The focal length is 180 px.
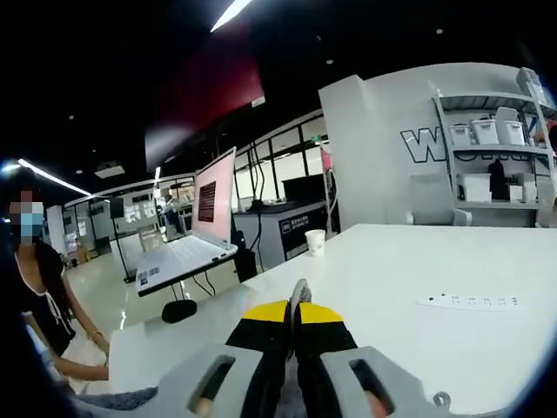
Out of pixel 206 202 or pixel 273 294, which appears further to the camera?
pixel 206 202

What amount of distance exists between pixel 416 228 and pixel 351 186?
75.71 inches

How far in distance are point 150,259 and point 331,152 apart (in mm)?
2711

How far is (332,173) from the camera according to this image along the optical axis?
2652 millimetres

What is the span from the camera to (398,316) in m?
0.259

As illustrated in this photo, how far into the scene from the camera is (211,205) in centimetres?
51.2

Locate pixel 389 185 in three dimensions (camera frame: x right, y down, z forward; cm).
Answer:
(135.3, -42.7, 216.4)

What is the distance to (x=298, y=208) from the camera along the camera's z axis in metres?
2.359

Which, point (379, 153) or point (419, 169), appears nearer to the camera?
point (419, 169)

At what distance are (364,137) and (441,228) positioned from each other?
2051 mm

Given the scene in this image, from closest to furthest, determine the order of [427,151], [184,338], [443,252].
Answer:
[184,338] < [443,252] < [427,151]

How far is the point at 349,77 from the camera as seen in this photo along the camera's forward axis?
2.105 metres

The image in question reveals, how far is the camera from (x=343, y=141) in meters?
2.472

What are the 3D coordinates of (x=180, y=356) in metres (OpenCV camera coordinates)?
(-0.195, 0.252, 0.218)

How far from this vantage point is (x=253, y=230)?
97.48 inches

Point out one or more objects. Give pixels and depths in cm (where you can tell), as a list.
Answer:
- white power strip (467,301)
- open laptop (196,231): 61.4 cm
- paper cup (314,242): 65.6 cm

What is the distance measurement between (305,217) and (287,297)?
6.704 feet

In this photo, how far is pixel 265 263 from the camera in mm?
2452
